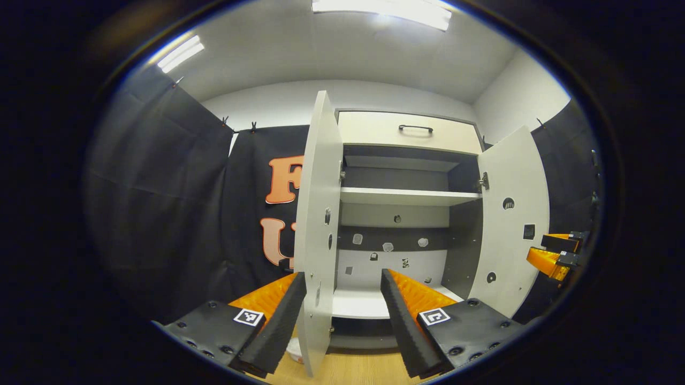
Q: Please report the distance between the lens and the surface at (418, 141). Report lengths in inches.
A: The surface at (418, 141) sits about 18.8 in away.
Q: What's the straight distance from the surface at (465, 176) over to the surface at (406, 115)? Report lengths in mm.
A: About 355 mm apart.
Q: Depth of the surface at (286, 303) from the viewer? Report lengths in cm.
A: Roughly 8.2 cm from the viewpoint.
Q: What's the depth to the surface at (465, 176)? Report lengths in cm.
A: Around 55.0 cm.
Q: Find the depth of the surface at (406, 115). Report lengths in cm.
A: Around 51.2 cm.
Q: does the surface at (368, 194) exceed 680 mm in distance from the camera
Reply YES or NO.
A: NO.
